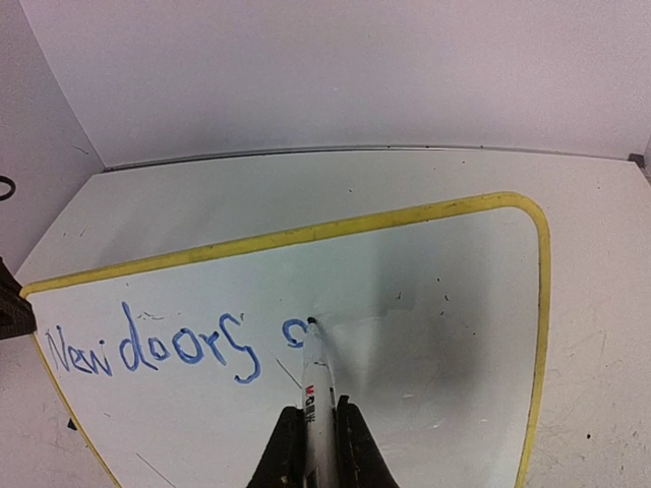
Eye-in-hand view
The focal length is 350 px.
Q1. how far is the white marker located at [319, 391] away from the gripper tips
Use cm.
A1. The Euclidean distance from the gripper fingertips to the white marker located at [319, 391] is 1.0 cm.

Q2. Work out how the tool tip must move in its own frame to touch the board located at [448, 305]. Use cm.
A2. The hand-frame displacement from the fingertips to the board located at [448, 305] is 5.2 cm right, 0.5 cm up and 5.1 cm forward.

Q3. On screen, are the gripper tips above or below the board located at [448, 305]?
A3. In the photo, the gripper tips are below the board located at [448, 305].

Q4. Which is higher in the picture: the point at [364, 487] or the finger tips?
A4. In the picture, the finger tips appear higher than the point at [364, 487].

